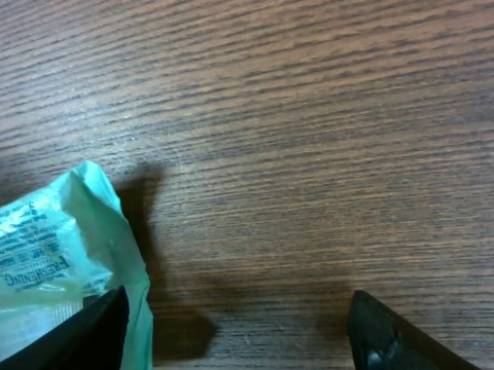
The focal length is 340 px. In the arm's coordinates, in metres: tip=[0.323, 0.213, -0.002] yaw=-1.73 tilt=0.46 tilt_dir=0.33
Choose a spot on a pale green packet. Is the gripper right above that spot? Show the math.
Pale green packet: at (9, 268)
Where the gripper would land: (246, 293)
Gap right in the image ≈ -0.063 m
Gap up in the image ≈ 0.010 m
Image right, in the arm's axes = (cos(yaw), sin(yaw)) = (cos(-1.73), sin(-1.73)) = (-0.159, -0.987)
Image up, in the arm's axes = (-sin(yaw), cos(yaw)) = (0.987, -0.159)
Move = gap right × image right + gap up × image up = -0.063 × (-0.159, -0.987) + 0.010 × (0.987, -0.159) = (0.020, 0.061) m
Goal = tip + move = (0.323, 0.213) + (0.020, 0.061) = (0.343, 0.274) m
Length of the move = √(0.020² + 0.061²) = 0.064 m
Lined up (within 0.02 m)? 0.064 ≥ 0.02, so no
